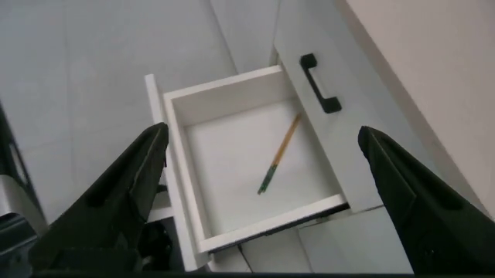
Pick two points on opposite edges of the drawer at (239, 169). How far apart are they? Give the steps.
True size: about 32.9 cm
Endpoints: (205, 83), (265, 233)
Size in the image = sqrt((265 - 205)^2 + (233 - 83)^2) = 162 px
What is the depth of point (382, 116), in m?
0.265
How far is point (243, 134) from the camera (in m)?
0.670
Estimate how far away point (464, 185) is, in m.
0.208
